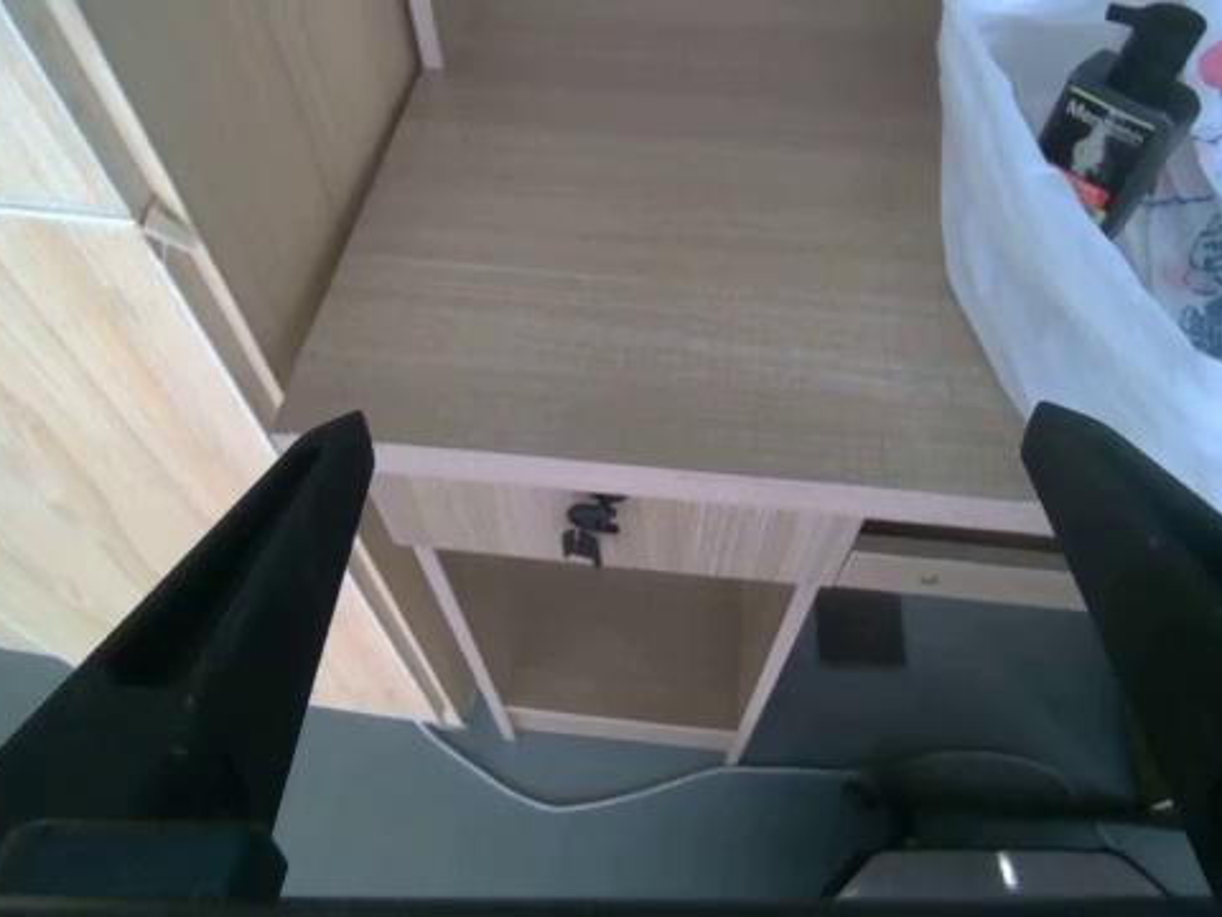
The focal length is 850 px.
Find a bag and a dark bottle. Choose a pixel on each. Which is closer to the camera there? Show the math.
Bag: pixel (1202, 380), depth ≈ 34.0 cm
Dark bottle: pixel (1121, 113), depth ≈ 44.4 cm
Depths: 34.0 < 44.4
Closer: bag
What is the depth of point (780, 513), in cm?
48.6
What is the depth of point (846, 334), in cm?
48.1
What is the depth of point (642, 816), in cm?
102.9
